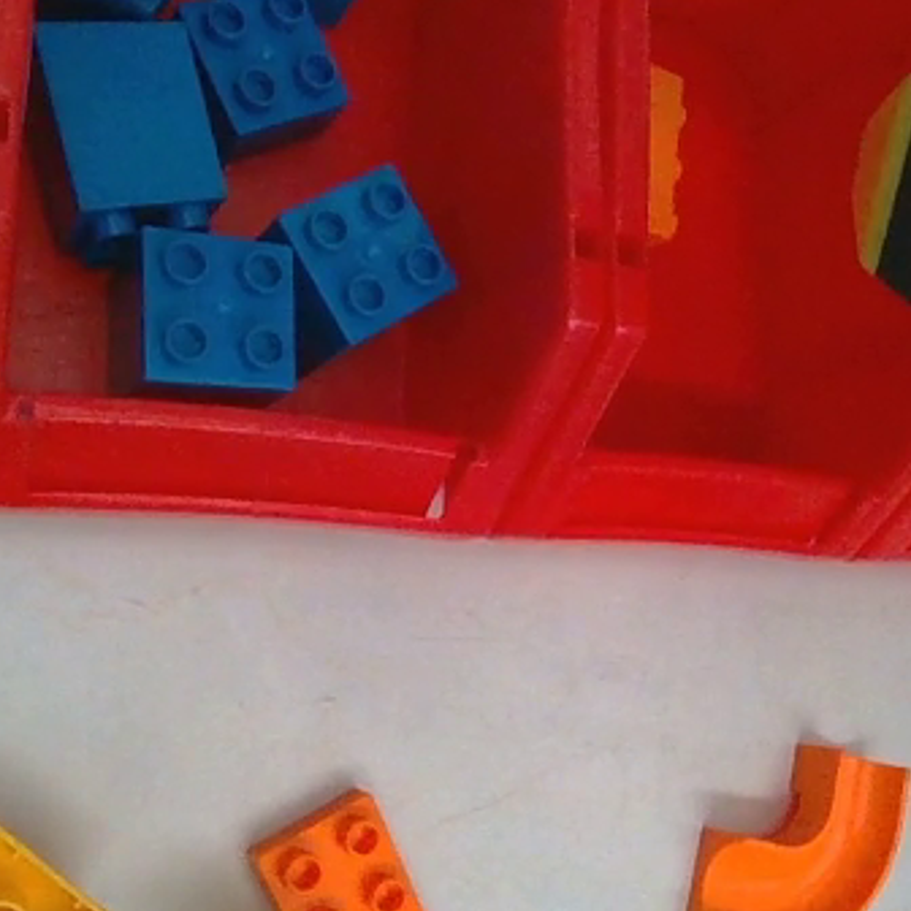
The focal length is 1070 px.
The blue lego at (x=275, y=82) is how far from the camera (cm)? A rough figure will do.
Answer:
about 24 cm
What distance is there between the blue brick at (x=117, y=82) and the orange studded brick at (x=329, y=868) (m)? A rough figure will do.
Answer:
about 0.18 m
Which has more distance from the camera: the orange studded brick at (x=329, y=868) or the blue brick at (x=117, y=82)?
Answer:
the orange studded brick
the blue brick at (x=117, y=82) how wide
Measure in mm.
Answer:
about 31 mm
